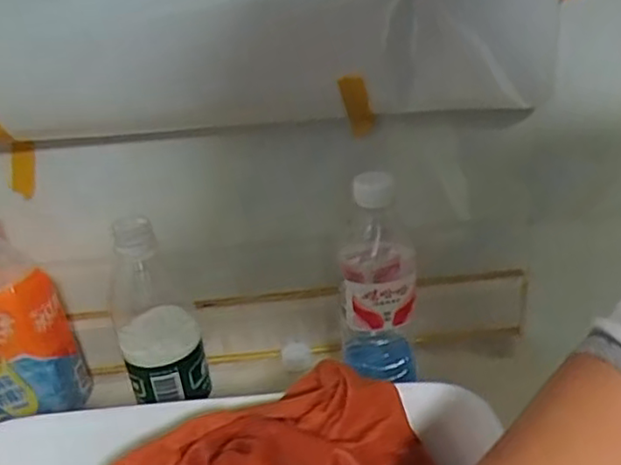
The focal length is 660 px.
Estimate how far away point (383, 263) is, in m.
0.530
